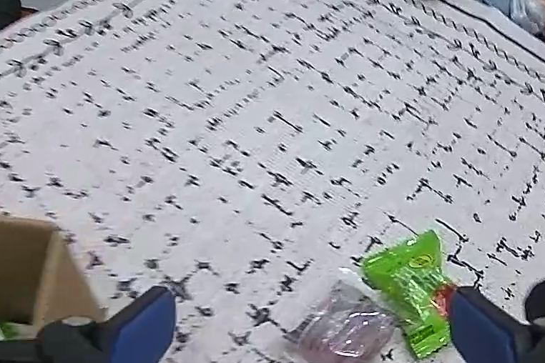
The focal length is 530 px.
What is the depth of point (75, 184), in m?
0.295
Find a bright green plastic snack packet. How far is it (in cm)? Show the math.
Location: (408, 270)
Opposite edges: (390, 309), (452, 283)
Size in the image = √((452 - 390)² + (309 - 283)²) = 67 px
True size ≈ 3.6 cm
Distance = focal length × true size / size in the image = 530 × 3.6 / 67 = 28.5 cm
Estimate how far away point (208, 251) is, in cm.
28.4
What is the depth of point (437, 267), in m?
0.279
